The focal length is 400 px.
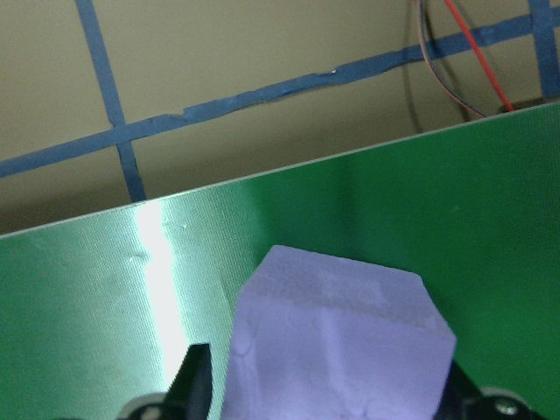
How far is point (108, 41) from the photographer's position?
0.23 m

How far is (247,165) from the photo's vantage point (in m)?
0.23

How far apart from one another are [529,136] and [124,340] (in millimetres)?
187

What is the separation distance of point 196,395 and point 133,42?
0.645 feet

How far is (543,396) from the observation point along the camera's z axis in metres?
0.16

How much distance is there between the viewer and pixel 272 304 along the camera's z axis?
0.12 metres

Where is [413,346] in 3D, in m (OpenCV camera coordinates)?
(0.038, 0.040, 0.117)

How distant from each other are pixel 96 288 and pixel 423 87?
0.626 feet

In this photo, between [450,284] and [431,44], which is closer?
[450,284]

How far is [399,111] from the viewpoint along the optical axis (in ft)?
0.72

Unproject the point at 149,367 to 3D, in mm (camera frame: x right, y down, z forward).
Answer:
(-61, 72, 184)

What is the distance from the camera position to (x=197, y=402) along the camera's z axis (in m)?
0.13

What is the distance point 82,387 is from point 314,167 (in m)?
0.15

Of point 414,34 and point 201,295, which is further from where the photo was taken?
point 414,34

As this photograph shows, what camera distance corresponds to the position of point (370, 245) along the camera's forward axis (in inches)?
6.40

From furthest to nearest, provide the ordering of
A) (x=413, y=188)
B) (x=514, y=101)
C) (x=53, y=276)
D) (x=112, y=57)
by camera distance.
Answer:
(x=112, y=57)
(x=514, y=101)
(x=53, y=276)
(x=413, y=188)

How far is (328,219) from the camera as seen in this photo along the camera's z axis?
163 mm

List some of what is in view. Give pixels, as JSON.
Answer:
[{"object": "purple block", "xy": [338, 342]}]
